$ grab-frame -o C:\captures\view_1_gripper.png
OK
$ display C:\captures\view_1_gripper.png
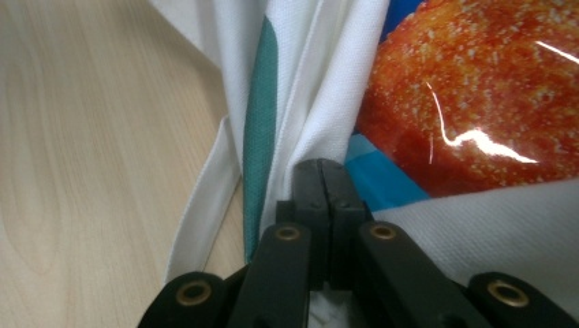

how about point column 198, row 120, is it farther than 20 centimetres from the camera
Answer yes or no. No
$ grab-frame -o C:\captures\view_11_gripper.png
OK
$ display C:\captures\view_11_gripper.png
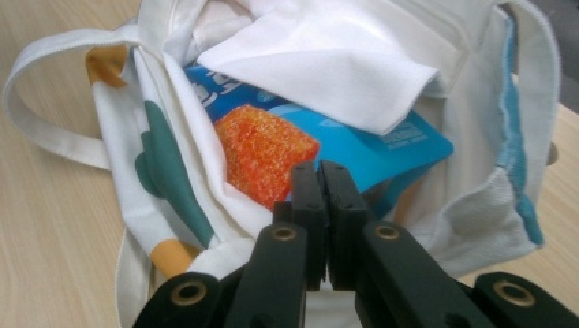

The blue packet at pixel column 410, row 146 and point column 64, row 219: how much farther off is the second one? About 6.1 centimetres
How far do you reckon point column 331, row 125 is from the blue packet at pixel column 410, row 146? About 4.9 centimetres
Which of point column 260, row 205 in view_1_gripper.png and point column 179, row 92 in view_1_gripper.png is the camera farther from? Point column 179, row 92 in view_1_gripper.png
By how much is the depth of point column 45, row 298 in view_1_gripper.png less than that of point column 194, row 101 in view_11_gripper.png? 4.8 centimetres
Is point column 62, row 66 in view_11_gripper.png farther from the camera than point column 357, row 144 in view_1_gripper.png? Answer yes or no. Yes
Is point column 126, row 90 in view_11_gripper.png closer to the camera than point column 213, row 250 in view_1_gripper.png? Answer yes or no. No
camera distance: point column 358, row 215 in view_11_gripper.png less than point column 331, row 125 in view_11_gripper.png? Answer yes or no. Yes
